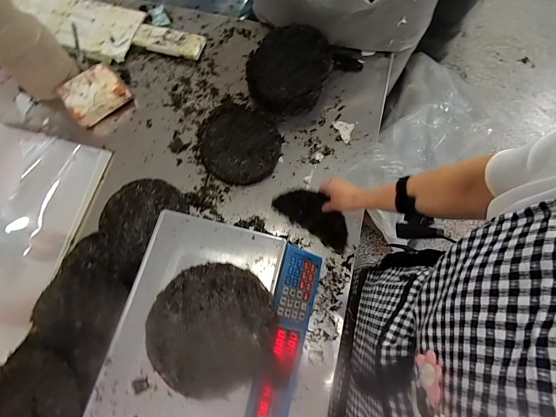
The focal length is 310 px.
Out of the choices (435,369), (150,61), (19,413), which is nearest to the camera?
(435,369)

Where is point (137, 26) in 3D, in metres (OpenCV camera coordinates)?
(-0.424, -0.549, 0.917)

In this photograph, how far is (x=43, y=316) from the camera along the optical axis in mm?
631

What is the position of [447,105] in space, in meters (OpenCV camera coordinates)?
(0.652, -0.397, 1.173)

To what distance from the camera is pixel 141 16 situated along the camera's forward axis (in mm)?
930

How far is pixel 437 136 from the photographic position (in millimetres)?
1147

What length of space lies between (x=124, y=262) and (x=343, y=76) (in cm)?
75.3

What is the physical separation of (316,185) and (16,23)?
31.80 inches

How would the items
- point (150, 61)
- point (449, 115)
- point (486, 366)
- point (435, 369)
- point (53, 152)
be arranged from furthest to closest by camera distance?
point (449, 115) > point (150, 61) > point (53, 152) > point (435, 369) > point (486, 366)

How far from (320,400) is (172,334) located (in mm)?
348

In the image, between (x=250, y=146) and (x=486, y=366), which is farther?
(x=250, y=146)

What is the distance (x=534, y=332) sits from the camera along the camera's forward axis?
18.5cm

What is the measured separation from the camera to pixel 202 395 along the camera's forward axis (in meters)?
0.46

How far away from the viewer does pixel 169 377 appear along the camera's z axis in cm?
46.2

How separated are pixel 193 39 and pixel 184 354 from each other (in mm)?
840

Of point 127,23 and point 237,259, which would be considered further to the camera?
point 127,23

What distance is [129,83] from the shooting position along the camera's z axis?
0.88m

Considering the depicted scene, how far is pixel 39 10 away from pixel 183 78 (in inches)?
22.59

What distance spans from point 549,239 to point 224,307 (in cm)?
40.8

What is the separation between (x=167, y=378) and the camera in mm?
462

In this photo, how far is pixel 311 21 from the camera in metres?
0.77

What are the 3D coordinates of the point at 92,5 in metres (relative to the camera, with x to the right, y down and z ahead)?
(-0.583, -0.639, 0.954)

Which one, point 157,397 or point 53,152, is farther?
point 53,152
